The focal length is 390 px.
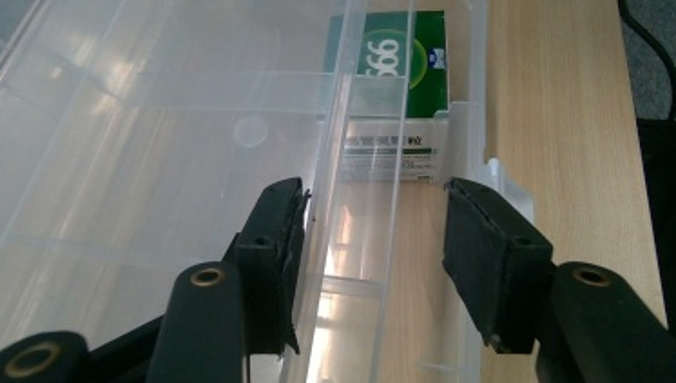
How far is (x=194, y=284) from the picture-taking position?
0.066 m

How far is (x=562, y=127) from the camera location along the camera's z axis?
287mm

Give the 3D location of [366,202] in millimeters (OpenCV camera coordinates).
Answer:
(21, 8, 283)

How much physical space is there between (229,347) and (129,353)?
0.070 ft

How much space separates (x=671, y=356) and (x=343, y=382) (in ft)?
0.716

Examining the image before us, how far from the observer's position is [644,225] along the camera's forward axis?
0.250 metres

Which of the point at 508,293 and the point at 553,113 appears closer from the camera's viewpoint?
the point at 508,293

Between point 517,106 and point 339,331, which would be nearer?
point 339,331

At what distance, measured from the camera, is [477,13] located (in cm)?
22.7

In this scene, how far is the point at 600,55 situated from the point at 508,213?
0.991 ft

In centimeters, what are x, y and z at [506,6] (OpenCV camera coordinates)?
(14.8, -16.2, 34.2)

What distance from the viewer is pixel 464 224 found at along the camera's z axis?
9.2 cm

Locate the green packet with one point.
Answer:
(395, 71)

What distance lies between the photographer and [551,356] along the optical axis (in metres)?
0.069

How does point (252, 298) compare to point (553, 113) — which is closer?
point (252, 298)

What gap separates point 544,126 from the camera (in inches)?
11.43

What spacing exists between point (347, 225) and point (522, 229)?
0.206 metres

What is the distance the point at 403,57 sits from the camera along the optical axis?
238mm
